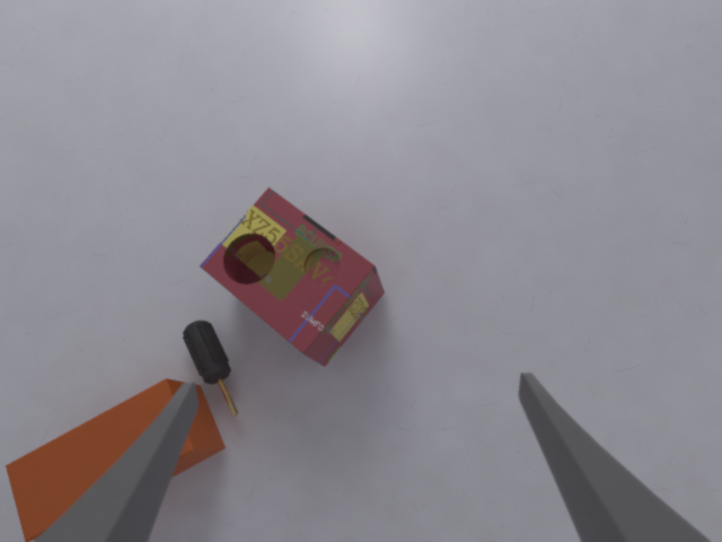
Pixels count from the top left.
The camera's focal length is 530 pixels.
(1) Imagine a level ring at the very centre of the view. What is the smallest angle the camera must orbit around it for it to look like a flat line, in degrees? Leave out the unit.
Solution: 72
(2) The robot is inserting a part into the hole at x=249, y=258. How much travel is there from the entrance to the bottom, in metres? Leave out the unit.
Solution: 0.041
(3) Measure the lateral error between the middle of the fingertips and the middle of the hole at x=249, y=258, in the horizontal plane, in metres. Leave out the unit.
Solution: 0.147
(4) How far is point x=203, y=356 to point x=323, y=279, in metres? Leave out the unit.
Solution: 0.121
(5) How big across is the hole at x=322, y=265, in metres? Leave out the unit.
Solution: 0.025
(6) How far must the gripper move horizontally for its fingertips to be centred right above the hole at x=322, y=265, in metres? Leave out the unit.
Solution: 0.110
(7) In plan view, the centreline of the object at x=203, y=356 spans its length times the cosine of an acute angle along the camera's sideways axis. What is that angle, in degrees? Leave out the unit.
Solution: 61
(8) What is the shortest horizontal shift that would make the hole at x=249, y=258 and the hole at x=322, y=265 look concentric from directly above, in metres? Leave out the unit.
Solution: 0.053
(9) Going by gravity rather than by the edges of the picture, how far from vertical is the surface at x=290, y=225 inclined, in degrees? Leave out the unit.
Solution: 90
